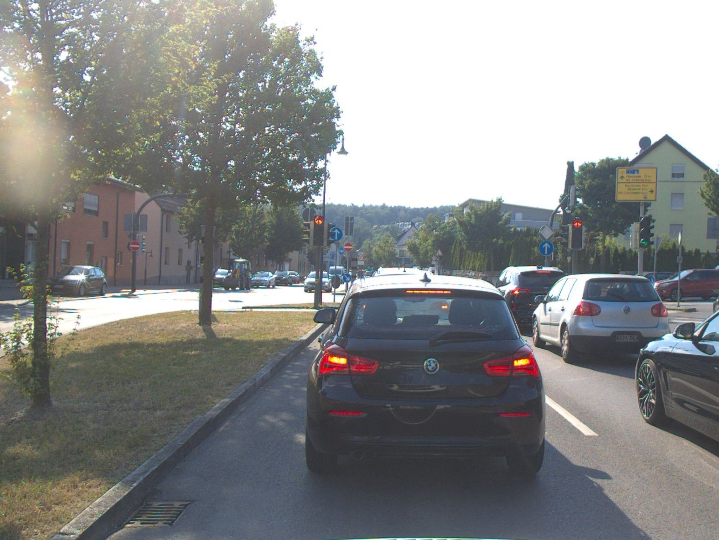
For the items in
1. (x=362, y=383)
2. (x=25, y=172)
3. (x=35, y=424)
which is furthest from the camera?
(x=25, y=172)

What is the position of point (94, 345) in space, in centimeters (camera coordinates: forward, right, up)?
(1343, -474, -129)

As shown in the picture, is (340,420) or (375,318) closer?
(340,420)

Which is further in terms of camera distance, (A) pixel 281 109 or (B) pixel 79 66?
(A) pixel 281 109

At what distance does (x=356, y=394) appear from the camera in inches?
190

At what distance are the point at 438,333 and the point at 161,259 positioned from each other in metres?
59.5

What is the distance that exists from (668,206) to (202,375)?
6626 centimetres

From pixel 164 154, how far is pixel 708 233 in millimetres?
48118

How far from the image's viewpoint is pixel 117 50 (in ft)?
20.7

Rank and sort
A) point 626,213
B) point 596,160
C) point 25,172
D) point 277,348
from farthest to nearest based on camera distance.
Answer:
point 596,160, point 626,213, point 277,348, point 25,172

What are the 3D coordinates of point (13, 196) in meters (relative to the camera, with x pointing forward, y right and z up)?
(31.20, -14.27, 2.89)

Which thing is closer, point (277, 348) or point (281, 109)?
point (277, 348)

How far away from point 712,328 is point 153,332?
39.9 ft

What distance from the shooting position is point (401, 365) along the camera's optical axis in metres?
4.86

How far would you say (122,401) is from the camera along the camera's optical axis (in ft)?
25.1

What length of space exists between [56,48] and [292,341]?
9.23 meters

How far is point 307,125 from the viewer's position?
54.2 feet

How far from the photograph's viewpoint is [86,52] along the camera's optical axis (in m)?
6.51

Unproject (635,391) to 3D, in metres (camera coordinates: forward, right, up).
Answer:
(9.29, 3.54, -1.49)

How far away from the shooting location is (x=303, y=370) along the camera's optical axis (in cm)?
1132

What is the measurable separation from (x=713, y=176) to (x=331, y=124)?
4983 cm

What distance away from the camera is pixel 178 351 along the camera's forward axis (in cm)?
1257

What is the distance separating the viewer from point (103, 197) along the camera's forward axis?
167ft
